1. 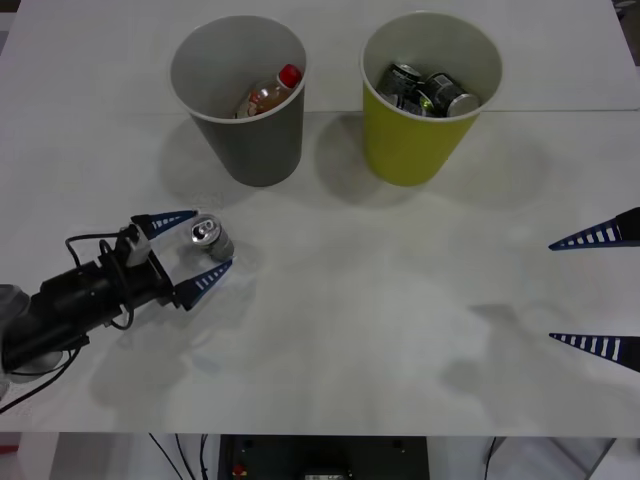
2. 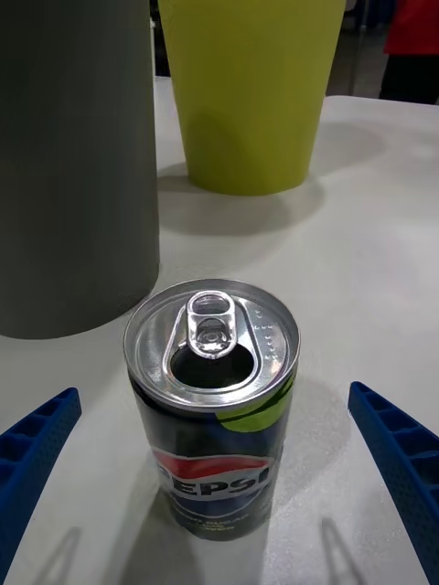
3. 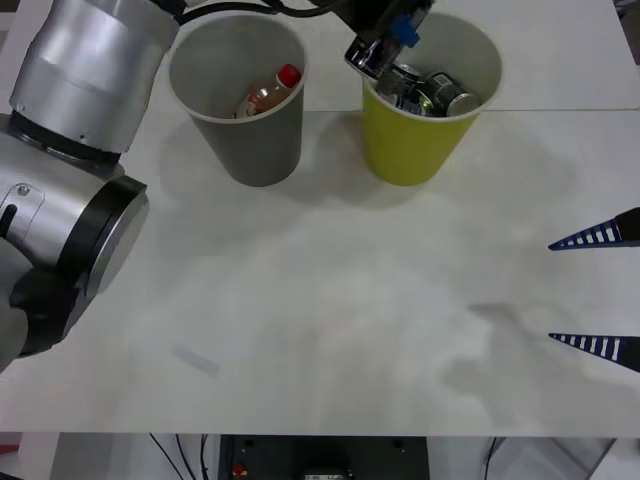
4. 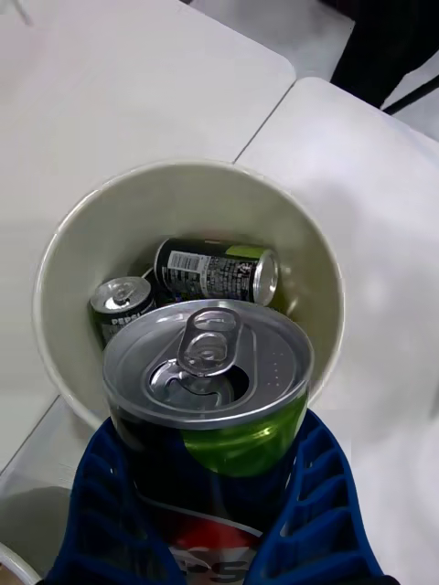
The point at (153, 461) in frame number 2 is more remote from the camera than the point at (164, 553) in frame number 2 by 3.1 cm.
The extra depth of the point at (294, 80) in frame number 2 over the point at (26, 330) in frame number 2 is 9.6 cm.
